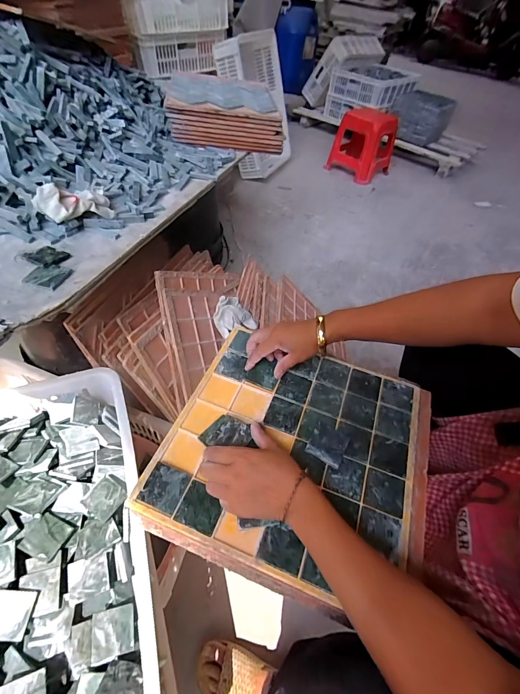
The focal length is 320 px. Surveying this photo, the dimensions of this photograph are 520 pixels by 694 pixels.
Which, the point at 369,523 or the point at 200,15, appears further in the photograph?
the point at 200,15

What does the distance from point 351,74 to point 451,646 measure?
2.804m

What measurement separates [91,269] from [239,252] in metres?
0.853

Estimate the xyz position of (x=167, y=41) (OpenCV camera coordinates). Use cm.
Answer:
(-36.6, -121.1, 127.9)

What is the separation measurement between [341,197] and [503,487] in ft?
5.125

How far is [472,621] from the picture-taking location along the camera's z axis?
32.5 centimetres

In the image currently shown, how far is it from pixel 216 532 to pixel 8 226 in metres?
0.547

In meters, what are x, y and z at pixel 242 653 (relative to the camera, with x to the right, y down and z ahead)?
(-0.030, 0.509, 0.536)

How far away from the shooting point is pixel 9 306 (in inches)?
16.48

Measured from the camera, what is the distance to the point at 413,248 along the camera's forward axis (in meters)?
1.409

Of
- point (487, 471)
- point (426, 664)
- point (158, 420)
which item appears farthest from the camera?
point (158, 420)

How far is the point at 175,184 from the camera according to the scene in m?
0.671

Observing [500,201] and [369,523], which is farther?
[500,201]

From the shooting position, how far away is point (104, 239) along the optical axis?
21.02 inches

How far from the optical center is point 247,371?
19.85 inches

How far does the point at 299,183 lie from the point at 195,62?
0.688 meters

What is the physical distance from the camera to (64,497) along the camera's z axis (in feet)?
1.579

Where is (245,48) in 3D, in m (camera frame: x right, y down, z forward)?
(-0.068, -1.446, 1.561)

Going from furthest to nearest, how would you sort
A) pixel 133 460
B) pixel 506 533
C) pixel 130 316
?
pixel 130 316 → pixel 133 460 → pixel 506 533

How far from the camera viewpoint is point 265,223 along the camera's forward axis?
144.1 centimetres

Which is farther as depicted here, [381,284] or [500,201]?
[500,201]

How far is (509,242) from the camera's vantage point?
1.529 metres

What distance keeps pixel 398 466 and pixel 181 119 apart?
0.849 m
